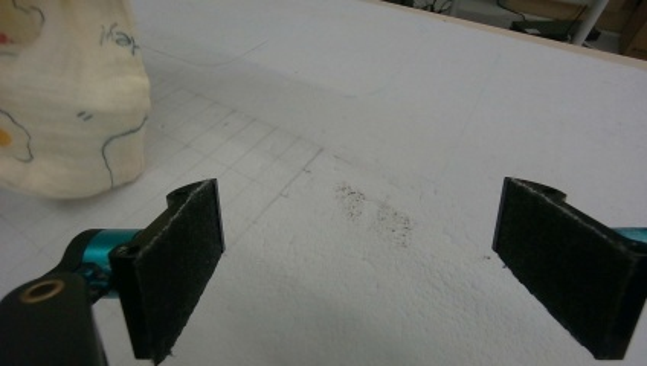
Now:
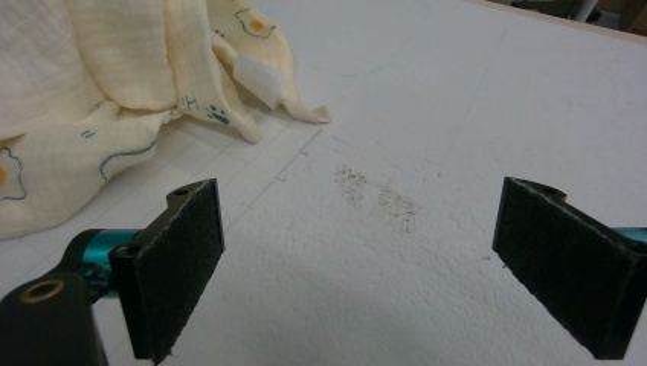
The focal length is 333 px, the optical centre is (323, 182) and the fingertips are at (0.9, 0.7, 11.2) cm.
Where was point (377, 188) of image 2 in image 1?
[376, 204]
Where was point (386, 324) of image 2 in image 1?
[382, 333]
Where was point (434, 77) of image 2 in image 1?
[431, 98]
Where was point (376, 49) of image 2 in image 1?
[375, 71]
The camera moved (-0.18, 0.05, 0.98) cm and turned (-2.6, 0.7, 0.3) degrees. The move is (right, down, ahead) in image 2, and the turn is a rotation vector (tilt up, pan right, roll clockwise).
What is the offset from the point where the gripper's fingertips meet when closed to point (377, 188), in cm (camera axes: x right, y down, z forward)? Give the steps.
Match in image 1: (376, 204)
Lens distortion: small
With the camera's turn undone = (376, 204) rotated by (2.6, -0.7, -0.3) degrees = (372, 189)
Disparity in x = 372 - 377 = -5 px, too small to triangulate
Depth by eye ≈ 18.0 cm
Right of the camera = (x - centre x) × depth / focal length = (377 - 323) × 18.0 / 333 = 2.9 cm
Down from the camera = (y - centre y) × depth / focal length = (188 - 182) × 18.0 / 333 = 0.3 cm
From the fingertips = (right, down, depth) - fingertips = (2.9, 0.3, 18.0) - (0.9, 0.7, 11.2) = (2.0, -0.4, 6.8) cm
Would the fingertips close on that exact spot? no
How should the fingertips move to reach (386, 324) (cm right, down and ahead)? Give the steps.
Match in image 1: (382, 333)
Lens distortion: small
With the camera's turn undone = (382, 333) rotated by (2.6, -0.7, -0.3) degrees = (377, 315)
Disparity in x = 377 - 386 = -9 px, too small to triangulate
Depth by eye ≈ 13.4 cm
Right of the camera = (x - centre x) × depth / focal length = (386 - 323) × 13.4 / 333 = 2.5 cm
Down from the camera = (y - centre y) × depth / focal length = (324 - 182) × 13.4 / 333 = 5.7 cm
From the fingertips = (right, down, depth) - fingertips = (2.5, 5.7, 13.4) - (0.9, 0.7, 11.2) = (1.6, 5.0, 2.2) cm
Would the fingertips close on that exact spot? no
